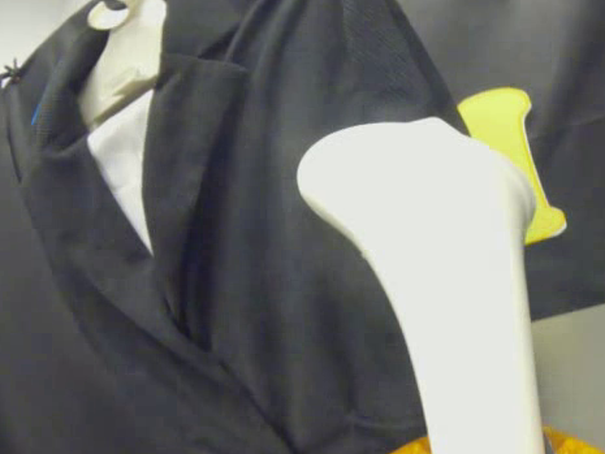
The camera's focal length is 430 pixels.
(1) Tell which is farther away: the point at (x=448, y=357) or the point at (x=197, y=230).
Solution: My answer is the point at (x=197, y=230).
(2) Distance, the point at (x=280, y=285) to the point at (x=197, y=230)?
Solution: About 7.3 cm apart.
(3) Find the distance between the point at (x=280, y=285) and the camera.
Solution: The camera is 29.0 cm from the point at (x=280, y=285).
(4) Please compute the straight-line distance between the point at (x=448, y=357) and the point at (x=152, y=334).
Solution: I'd say 26.0 cm.
